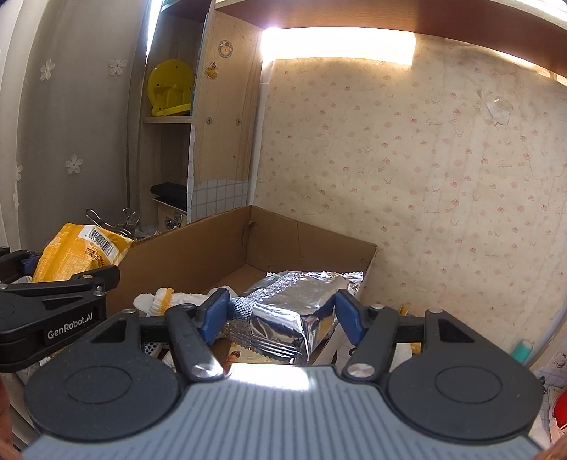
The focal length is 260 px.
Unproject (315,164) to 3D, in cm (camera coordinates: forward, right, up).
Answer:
(40.1, 4.8, 10.4)

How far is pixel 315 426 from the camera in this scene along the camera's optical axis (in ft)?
0.129

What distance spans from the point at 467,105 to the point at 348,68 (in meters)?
0.179

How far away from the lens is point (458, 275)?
1.013 ft

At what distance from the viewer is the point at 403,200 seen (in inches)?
13.17

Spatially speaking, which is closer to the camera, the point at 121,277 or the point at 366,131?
the point at 121,277

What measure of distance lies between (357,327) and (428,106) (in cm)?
31.6

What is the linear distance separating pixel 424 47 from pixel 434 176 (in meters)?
0.179

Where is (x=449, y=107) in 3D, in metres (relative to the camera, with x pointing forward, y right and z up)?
(0.262, 0.210, 0.158)

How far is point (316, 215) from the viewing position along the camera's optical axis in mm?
425

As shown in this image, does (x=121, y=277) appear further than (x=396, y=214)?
No

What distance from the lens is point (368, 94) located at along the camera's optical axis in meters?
0.326

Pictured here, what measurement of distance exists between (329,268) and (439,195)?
197 mm

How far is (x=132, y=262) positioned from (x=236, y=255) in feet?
0.675

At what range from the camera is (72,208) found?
0.389 metres

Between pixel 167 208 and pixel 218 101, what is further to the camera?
pixel 167 208

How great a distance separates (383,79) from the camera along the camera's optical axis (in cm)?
30.6

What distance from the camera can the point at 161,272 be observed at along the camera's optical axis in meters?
0.300

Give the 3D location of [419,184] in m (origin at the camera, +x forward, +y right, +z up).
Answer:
(0.315, 0.179, 0.061)

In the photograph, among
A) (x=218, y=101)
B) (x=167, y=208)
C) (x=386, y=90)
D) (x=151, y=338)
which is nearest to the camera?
(x=151, y=338)

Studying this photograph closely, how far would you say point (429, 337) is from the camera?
6.7 cm

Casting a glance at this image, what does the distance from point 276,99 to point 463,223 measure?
1.142 ft

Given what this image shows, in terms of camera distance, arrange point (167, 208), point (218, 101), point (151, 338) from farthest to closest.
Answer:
point (167, 208)
point (218, 101)
point (151, 338)
